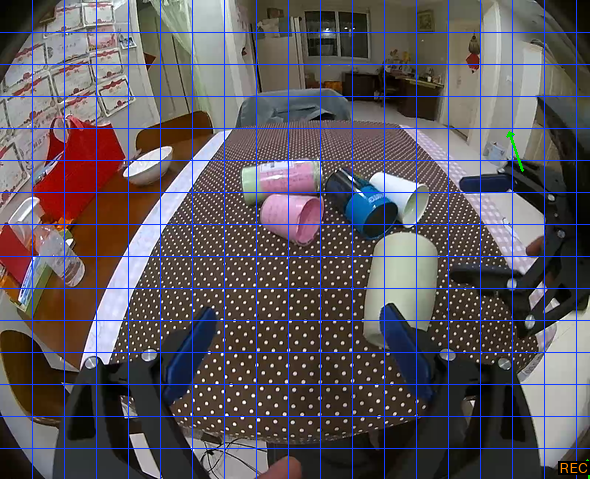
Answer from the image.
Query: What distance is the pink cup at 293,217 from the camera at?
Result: Depth: 286 mm.
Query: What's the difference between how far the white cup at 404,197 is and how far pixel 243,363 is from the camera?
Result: I'd say 78 mm.
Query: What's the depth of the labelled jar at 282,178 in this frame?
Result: About 349 mm.
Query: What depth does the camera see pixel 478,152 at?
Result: About 2239 mm.
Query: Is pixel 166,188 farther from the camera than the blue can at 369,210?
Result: yes
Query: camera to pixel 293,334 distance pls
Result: Maybe 231 mm.
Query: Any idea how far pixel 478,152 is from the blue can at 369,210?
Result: Close to 3422 mm.
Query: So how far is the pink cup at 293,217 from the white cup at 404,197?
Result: ~159 mm
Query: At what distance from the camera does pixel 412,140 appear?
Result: The depth is 570 mm.
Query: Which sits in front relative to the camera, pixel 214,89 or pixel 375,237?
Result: The nearer one is pixel 375,237.
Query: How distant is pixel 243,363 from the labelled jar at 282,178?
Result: Around 270 mm.
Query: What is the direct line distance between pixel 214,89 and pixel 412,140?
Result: 2130 mm
